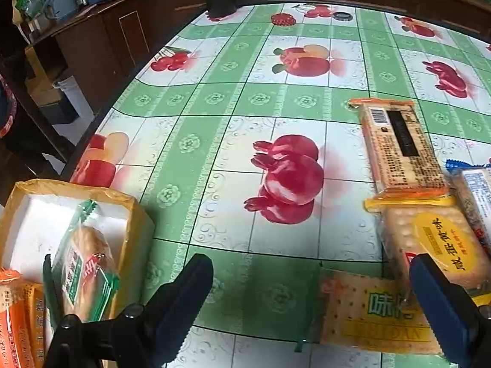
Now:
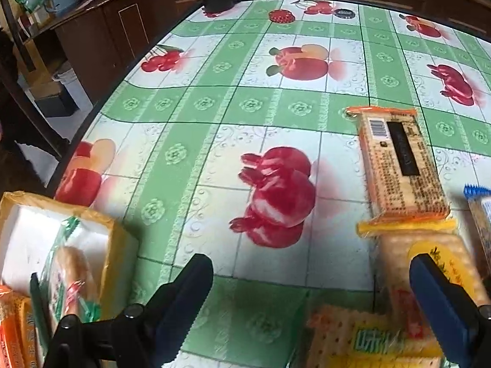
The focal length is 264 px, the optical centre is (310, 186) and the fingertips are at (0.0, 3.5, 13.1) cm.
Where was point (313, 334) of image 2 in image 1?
[328, 299]
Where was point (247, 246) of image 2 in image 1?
[261, 223]
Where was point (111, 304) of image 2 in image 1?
[127, 283]
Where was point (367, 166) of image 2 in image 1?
[370, 150]
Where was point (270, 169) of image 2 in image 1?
[281, 154]
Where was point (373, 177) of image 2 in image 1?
[376, 157]
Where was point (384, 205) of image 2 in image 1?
[387, 181]
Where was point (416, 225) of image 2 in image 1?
[418, 201]
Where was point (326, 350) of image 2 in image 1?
[341, 314]
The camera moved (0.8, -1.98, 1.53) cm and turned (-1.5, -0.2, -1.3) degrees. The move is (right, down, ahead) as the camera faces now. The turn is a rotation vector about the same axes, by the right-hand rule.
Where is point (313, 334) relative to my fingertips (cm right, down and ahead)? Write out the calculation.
In image 1: (328, 299)
Lens distortion: too large to triangulate
Depth by eye ≈ 13.0 cm
Right of the camera ≈ 0.1 cm
Down from the camera ≈ 8.2 cm
Offset = (right, down, depth) - fingertips = (0.1, 8.2, 13.0) - (0.0, 3.5, 13.1) = (0.1, 4.7, -0.1) cm
Would closing now pinch that exact spot? no
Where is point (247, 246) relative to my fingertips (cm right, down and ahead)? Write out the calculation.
In image 1: (261, 223)
Lens distortion: small
With the camera's turn undone = (261, 223) rotated by (1.5, 0.2, 1.3) degrees = (261, 215)
Shift in y = 215 - 246 = -31 px
Pixels from centre = 215 - 186 = 29 px
Depth = (focal length · move down - pixels from centre · move ahead) / shift = (264 · (-1.98) - 29 · 1.53) / (-31) = (-522.72 - 44.37) / (-31) = -567.09 / (-31) = 18.3 cm
Right of the camera ≈ -4.6 cm
Down from the camera ≈ 4.3 cm
Offset = (right, down, depth) - fingertips = (-4.6, 4.3, 18.3) - (0.0, 3.5, 13.1) = (-4.6, 0.8, 5.2) cm
Would closing now pinch that exact spot? no
